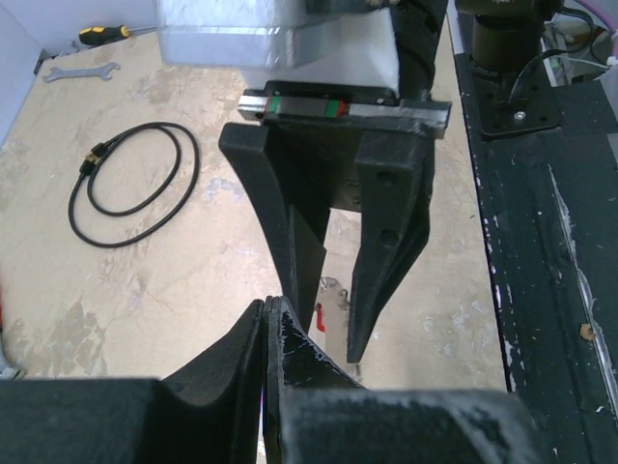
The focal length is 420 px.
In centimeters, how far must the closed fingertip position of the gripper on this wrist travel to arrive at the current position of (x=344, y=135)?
6.5

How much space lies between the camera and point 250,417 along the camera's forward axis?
3.20 inches

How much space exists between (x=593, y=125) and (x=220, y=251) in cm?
37.8

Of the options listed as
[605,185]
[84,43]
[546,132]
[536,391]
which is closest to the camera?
[536,391]

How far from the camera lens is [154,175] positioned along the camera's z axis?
0.53 m

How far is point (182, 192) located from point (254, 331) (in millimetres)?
420

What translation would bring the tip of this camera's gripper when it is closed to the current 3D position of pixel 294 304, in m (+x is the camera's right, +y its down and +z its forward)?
(0.007, 0.009, 0.052)

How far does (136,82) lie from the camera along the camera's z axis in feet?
2.10

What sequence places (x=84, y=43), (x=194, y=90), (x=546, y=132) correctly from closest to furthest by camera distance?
(x=546, y=132)
(x=194, y=90)
(x=84, y=43)

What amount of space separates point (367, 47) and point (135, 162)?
0.49 m

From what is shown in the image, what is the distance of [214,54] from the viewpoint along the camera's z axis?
104mm

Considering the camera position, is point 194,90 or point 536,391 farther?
point 194,90

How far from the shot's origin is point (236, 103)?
0.55 metres

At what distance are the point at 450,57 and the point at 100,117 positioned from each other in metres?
0.50

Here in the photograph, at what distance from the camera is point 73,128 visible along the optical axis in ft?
2.07

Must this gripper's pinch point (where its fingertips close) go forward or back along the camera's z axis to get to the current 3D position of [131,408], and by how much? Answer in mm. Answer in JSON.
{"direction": "back", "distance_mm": 116}

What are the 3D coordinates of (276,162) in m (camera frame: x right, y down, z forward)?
(-0.013, -0.027, 0.161)

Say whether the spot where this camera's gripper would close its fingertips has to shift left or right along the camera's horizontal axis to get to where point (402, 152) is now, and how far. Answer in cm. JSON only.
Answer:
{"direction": "right", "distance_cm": 4.3}

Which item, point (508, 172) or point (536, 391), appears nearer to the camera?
point (536, 391)

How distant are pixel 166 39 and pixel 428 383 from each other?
0.31 meters

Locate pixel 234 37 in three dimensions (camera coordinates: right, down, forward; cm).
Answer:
(-1.8, -4.7, 10.0)

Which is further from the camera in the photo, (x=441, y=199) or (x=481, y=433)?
(x=441, y=199)

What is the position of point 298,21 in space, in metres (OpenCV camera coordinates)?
(-0.002, -0.049, 0.096)

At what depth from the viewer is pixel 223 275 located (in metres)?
0.43

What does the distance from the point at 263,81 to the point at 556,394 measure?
0.974ft

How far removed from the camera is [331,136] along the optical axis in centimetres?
15.2

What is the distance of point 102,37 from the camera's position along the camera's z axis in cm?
74.8
